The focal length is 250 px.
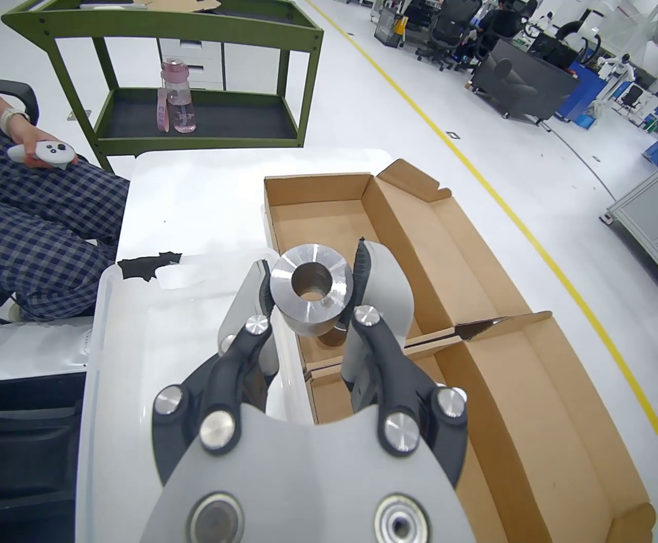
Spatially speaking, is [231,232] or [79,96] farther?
[79,96]

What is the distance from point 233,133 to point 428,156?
1.60 metres

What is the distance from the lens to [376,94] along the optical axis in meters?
2.38

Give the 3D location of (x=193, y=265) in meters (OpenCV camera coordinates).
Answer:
(-0.153, 0.003, 0.298)

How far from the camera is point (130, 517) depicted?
22.7cm

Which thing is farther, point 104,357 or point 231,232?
point 231,232

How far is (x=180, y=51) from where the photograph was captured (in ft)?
4.87

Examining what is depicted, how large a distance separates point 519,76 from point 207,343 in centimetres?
403.2

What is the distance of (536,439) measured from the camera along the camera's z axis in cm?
28.3

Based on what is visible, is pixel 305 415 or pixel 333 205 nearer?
pixel 305 415

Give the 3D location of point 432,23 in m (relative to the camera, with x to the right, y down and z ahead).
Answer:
(1.666, -3.481, 3.281)

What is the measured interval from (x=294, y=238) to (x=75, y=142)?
1.70 m

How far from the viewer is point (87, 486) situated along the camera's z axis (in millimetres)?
172

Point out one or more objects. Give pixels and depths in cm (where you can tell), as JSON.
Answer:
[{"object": "green cart", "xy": [205, 77], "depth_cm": 164.9}, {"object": "silver metal bushing", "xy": [311, 289]}, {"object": "seated person", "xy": [47, 215], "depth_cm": 50.6}]

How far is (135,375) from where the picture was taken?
29.9 centimetres

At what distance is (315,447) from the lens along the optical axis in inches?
2.16

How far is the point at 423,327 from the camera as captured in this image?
0.38 metres

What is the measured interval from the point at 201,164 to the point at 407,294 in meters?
0.55
